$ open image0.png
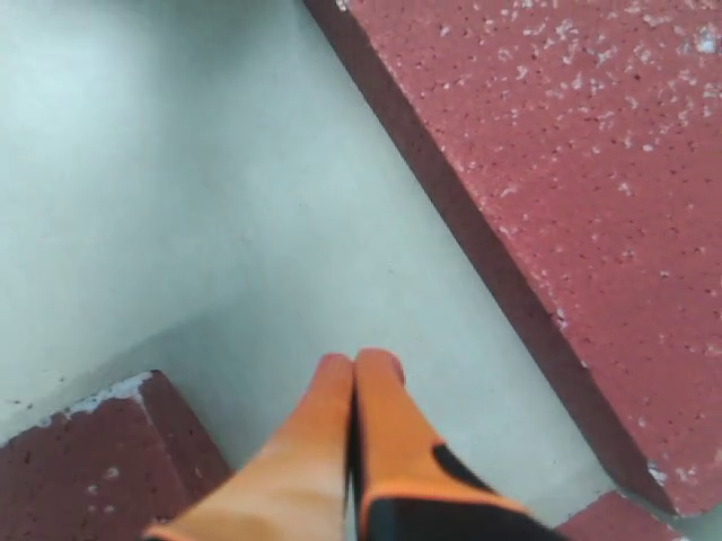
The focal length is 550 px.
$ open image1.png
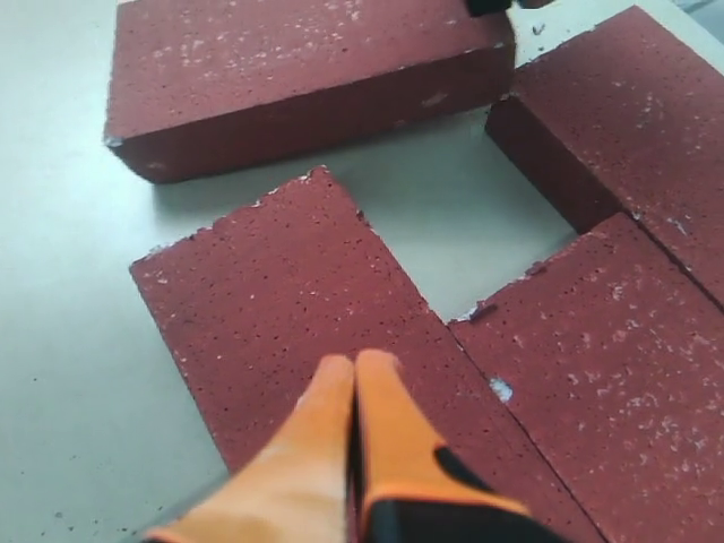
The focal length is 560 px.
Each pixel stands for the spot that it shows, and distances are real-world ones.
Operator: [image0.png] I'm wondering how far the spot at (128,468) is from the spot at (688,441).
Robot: approximately 16.5 cm
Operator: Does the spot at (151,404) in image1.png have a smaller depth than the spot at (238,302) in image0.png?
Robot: no
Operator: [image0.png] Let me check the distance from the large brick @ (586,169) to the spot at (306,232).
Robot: approximately 10.6 cm
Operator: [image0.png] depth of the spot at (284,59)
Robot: approximately 23.4 cm
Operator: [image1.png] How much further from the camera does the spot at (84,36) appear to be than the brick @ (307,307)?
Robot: approximately 14.8 cm
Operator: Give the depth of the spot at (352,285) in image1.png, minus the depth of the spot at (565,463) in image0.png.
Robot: 7.3 cm
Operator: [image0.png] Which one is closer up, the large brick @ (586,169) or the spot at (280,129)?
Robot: the large brick @ (586,169)
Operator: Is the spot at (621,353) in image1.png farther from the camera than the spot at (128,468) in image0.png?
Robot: yes
